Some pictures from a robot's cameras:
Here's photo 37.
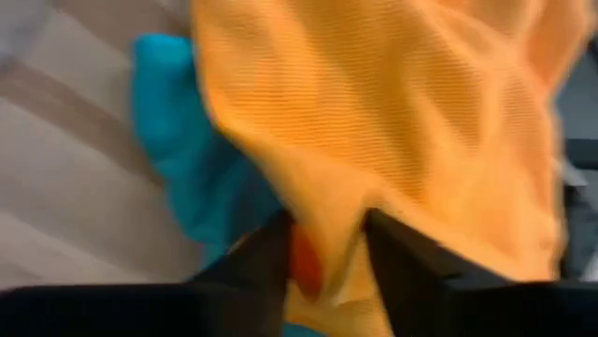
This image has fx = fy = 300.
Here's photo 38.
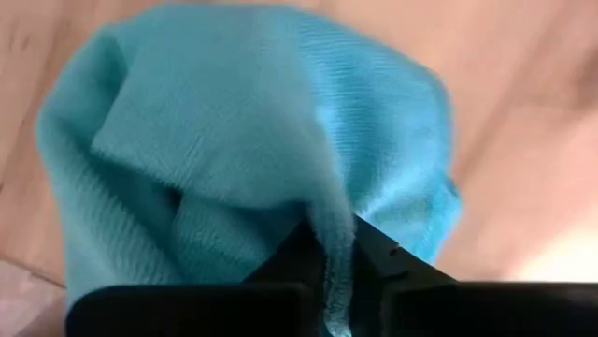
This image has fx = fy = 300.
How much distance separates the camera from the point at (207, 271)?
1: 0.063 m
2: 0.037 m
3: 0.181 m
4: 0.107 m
4

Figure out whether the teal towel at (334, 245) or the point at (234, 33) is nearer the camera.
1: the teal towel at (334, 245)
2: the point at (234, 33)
1

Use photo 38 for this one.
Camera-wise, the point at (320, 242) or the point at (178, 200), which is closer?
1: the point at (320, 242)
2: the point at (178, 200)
1

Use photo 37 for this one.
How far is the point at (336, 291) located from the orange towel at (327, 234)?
0.021 m

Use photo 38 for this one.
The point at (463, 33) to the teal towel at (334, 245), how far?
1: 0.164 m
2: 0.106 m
2

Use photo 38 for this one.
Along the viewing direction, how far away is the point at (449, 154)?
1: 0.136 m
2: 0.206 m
1

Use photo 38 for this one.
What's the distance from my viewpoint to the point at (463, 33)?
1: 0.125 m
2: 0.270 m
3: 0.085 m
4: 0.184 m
1

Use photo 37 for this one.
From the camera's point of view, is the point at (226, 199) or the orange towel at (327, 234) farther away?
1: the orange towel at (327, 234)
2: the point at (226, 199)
2

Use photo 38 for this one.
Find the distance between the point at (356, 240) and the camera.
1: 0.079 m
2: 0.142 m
1

